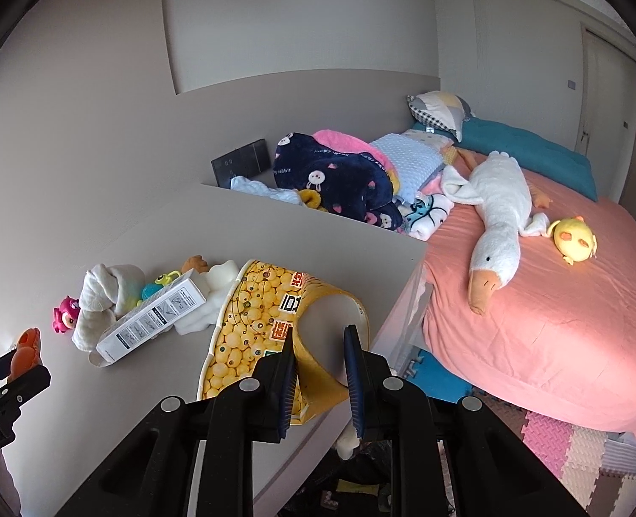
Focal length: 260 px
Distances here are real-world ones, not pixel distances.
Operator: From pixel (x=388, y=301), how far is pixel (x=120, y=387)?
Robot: I'd say 0.281 m.
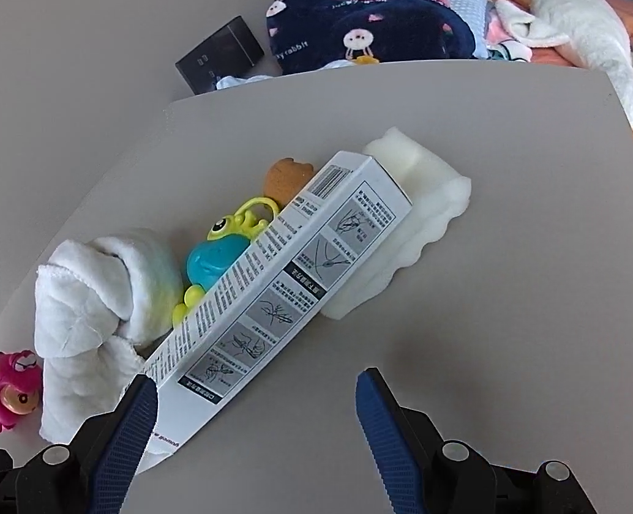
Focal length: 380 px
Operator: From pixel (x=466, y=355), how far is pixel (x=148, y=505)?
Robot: I'd say 0.150 m.
